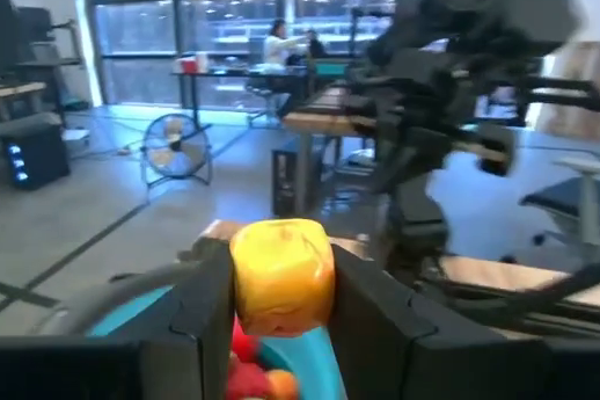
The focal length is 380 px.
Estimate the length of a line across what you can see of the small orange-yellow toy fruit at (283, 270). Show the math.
Actual size ≈ 2.9 cm
Endpoints: (277, 220), (292, 336)
Apparent size = √((292 - 277)² + (336 - 220)²) = 117 px
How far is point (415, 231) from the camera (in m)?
0.526
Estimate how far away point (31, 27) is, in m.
3.757
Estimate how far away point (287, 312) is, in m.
0.086
